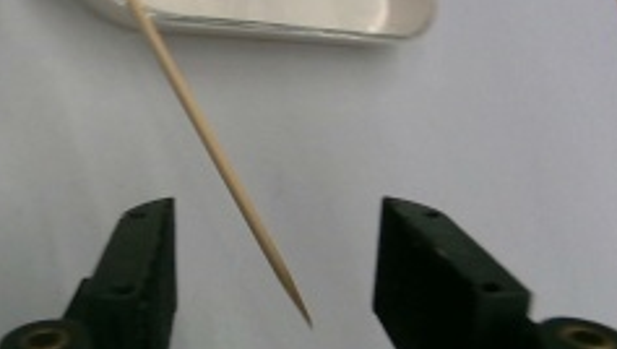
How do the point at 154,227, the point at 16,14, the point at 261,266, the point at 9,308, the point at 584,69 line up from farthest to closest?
1. the point at 584,69
2. the point at 261,266
3. the point at 16,14
4. the point at 9,308
5. the point at 154,227

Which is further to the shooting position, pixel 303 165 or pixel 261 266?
pixel 303 165

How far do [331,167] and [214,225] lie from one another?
53 millimetres

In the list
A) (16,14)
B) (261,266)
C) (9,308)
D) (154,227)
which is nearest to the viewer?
(154,227)

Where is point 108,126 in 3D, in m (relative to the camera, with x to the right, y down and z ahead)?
(-0.053, -0.013, 0.145)

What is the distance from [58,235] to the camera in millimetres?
128

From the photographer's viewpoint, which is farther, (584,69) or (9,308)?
(584,69)

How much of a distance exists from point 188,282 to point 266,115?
0.202 feet

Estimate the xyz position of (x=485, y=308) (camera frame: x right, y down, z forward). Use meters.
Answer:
(0.022, 0.017, 0.074)

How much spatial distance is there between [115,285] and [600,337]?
59 mm

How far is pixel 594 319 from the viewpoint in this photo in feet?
0.917

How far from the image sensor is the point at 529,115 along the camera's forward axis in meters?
0.291

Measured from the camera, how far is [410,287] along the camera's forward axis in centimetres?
9.3

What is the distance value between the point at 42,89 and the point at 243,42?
2.74 inches

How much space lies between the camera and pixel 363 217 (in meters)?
0.198

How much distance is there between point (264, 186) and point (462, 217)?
0.096 meters

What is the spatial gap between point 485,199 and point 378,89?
68mm

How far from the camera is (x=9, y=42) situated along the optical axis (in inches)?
5.27

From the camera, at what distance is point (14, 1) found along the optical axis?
0.451 ft

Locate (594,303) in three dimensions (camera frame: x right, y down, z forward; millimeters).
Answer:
(133, 61, 283)

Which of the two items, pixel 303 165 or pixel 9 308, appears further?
pixel 303 165

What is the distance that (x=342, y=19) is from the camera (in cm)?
21.5

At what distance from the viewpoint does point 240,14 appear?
18.3 centimetres
